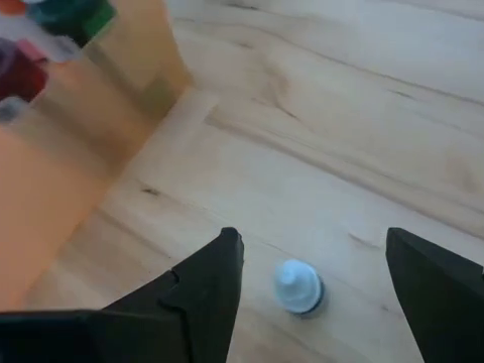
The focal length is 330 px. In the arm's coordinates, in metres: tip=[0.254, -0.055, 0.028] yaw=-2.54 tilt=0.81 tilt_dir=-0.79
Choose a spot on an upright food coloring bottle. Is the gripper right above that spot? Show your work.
Upright food coloring bottle: at (298, 285)
Going straight down, the gripper lands at: (326, 266)
Gap right in the image ≈ -0.007 m
Gap up in the image ≈ -0.014 m
Image right, in the arm's axes = (cos(yaw), sin(yaw)) = (cos(-2.54), sin(-2.54)) = (-0.824, -0.566)
Image up, in the arm's axes = (-sin(yaw), cos(yaw)) = (0.566, -0.824)
Move = gap right * image right + gap up * image up = -0.007 * (-0.824, -0.566) + (-0.014) * (0.566, -0.824) = (-0.002, 0.015) m
Goal = tip + move = (0.254, -0.055) + (-0.002, 0.015) = (0.252, -0.040) m
Distance to move = sqrt((-0.002)^2 + 0.015^2) = 0.015 m
Lined up (within 0.02 m)? 0.015 < 0.02, so yes
